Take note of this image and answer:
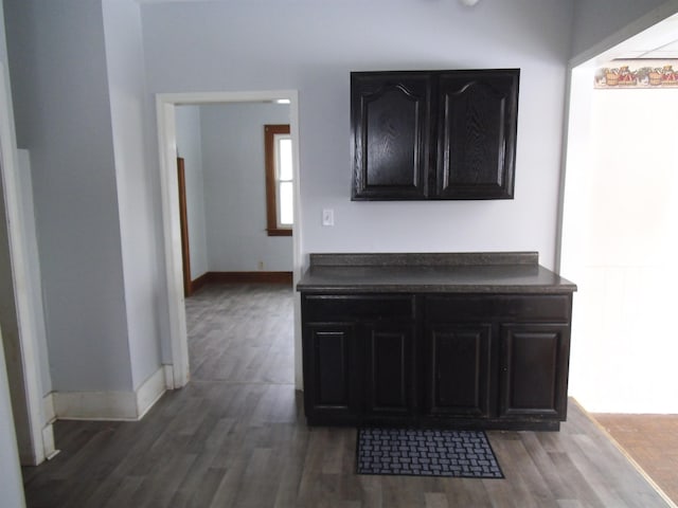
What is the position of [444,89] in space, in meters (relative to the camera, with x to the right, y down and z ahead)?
(0.60, -0.94, 2.61)

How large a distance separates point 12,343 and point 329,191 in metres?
1.96

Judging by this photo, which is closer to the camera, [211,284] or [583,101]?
[583,101]

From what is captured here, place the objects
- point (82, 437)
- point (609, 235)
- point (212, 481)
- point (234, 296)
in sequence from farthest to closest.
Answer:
1. point (234, 296)
2. point (609, 235)
3. point (82, 437)
4. point (212, 481)

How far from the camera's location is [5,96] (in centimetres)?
218

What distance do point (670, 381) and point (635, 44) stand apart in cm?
246

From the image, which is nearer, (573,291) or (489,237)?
(573,291)

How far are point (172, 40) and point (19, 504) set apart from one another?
8.72 ft

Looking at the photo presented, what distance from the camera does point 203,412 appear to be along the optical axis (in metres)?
2.96

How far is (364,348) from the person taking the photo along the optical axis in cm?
261

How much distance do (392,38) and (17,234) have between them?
2397 millimetres

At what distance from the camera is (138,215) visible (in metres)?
2.92

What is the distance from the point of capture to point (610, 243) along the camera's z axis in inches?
128

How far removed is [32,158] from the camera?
8.71 feet

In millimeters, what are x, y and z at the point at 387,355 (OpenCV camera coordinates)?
(274, 575, 2607)

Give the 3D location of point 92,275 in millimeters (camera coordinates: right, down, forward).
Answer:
(-1475, 130, 2748)

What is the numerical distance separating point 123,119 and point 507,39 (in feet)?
7.90

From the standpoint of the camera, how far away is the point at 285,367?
3.65 m

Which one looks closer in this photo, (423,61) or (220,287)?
(423,61)

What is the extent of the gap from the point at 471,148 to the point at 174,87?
1960mm

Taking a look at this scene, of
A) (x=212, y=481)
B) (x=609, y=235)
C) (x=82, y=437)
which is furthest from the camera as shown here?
(x=609, y=235)

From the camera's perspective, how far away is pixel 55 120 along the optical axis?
8.61ft

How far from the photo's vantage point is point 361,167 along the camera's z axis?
2723mm
